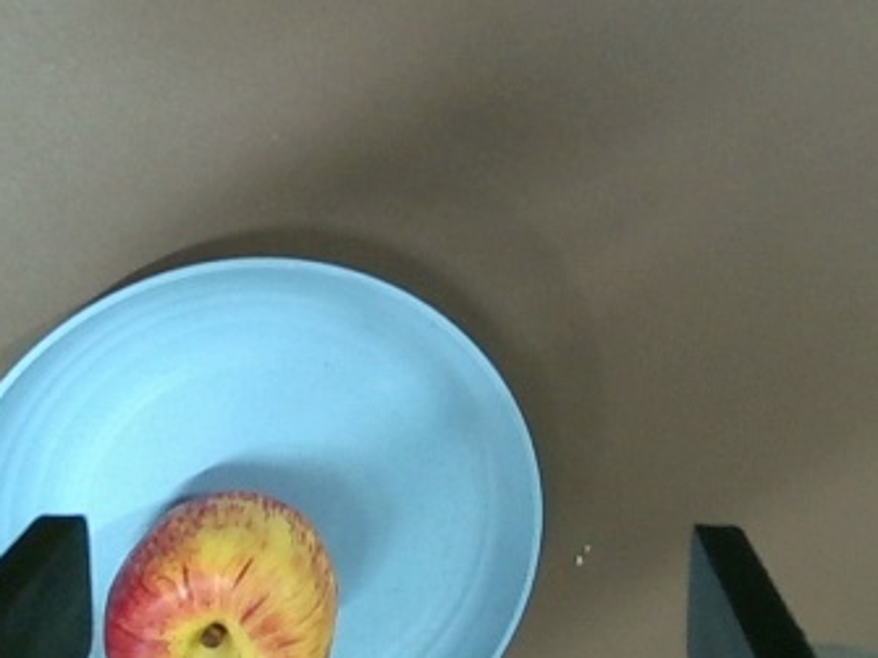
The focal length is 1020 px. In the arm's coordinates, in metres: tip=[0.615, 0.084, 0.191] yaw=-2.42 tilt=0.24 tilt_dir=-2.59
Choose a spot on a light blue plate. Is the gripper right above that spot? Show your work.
Light blue plate: at (368, 384)
Where the gripper would land: (297, 318)
Gap right in the picture: about 0.024 m
Gap up in the picture: about -0.025 m
Picture right, in the arm's axes = (cos(yaw), sin(yaw)) = (cos(-2.42), sin(-2.42)) = (-0.751, -0.661)
Picture up, in the arm's axes = (-sin(yaw), cos(yaw)) = (0.661, -0.751)
Move = gap right * picture right + gap up * picture up = 0.024 * (-0.751, -0.661) + (-0.025) * (0.661, -0.751) = (-0.035, 0.003) m
Goal = tip + move = (0.615, 0.084) + (-0.035, 0.003) = (0.580, 0.087) m
Length of the move = sqrt((-0.035)^2 + 0.003^2) = 0.035 m
Lined up (within 0.02 m)? 0.035 >= 0.02, so no
